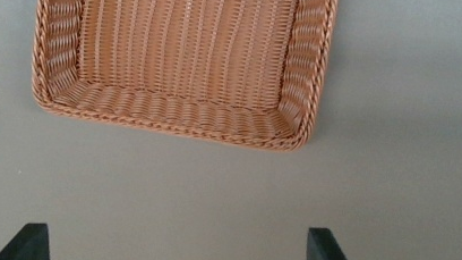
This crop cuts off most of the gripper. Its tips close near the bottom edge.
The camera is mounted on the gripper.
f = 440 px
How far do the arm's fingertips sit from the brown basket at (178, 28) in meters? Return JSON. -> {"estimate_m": 0.435}
